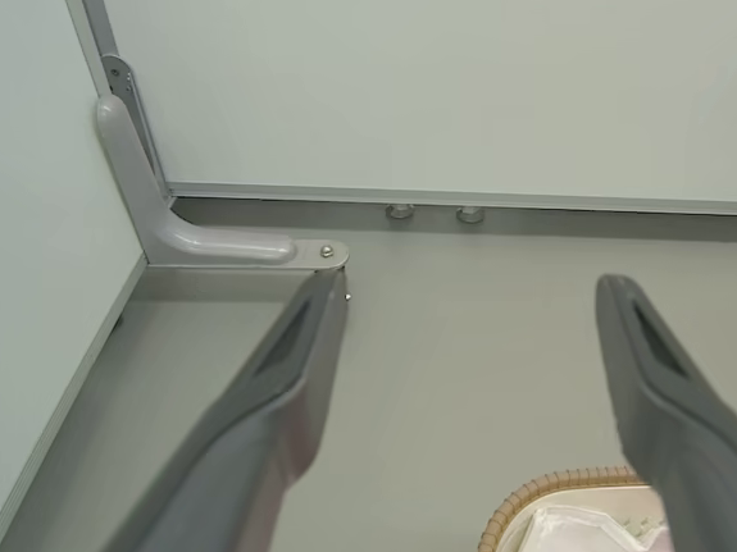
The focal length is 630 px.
> Compute the depth of point (673, 186) in camera coordinates. Report lengths in cm. Answer in JSON.
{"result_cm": 71}
> Distance between point (440, 178) and point (74, 18) please
Report lengths in cm. Answer in JSON.
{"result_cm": 40}
> depth of point (74, 18)
Report lengths in cm. Answer in JSON.
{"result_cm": 53}
> How far does the camera sit from point (440, 178) in cm? Answer in JSON.
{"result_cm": 74}
> Verify: point (186, 512) has smaller depth from the camera than point (391, 474). Answer in JSON.
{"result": true}
> Compute the depth of point (21, 21) in camera coordinates. Report lengths in cm. Answer in JSON.
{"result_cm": 47}
> Roughly how far is point (21, 21) from point (186, 512) in the actual scene in cm? Answer in JSON.
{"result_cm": 50}
> What's the z-distance of point (465, 218) from the camera in cm? Answer in JSON.
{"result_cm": 83}
